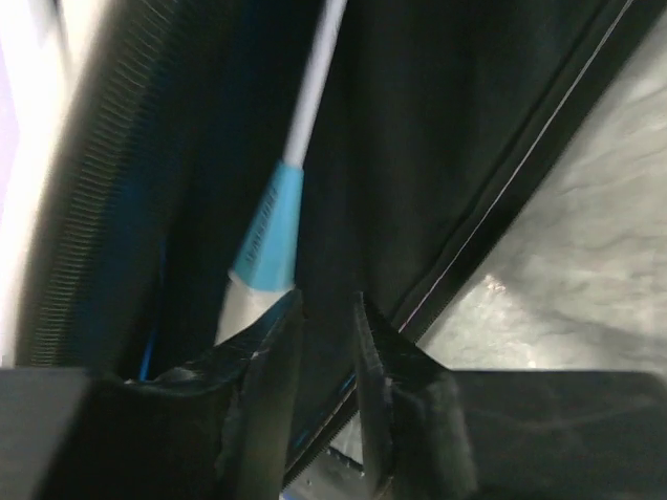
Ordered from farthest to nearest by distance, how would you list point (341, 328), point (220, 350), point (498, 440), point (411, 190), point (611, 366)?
1. point (341, 328)
2. point (411, 190)
3. point (611, 366)
4. point (220, 350)
5. point (498, 440)

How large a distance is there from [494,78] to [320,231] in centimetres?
9.8

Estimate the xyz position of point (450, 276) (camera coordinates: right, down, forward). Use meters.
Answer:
(0.049, 0.011, 0.171)

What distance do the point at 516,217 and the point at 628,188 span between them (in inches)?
1.43

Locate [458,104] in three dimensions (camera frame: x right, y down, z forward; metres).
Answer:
(0.047, -0.055, 0.154)

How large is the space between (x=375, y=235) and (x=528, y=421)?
0.151m

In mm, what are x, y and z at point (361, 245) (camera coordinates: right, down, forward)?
(13, -2, 187)

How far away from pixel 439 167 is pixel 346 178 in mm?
43

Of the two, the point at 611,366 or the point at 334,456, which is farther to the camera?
the point at 334,456

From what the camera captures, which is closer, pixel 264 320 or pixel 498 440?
pixel 498 440

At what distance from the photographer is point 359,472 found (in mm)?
241

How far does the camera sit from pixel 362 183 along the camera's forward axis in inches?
7.16

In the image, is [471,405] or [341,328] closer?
[471,405]

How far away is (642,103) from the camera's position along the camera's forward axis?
0.392 ft

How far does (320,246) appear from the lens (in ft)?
0.655

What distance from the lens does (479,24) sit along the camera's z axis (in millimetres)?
141

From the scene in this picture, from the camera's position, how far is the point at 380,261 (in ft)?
0.599

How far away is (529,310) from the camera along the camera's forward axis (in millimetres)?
154

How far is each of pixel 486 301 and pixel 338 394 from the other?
0.098 m

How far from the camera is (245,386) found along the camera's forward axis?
7.1cm

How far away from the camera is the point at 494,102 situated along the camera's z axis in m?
0.147

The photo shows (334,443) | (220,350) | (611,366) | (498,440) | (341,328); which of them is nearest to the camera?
(498,440)

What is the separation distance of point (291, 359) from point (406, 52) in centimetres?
12.0
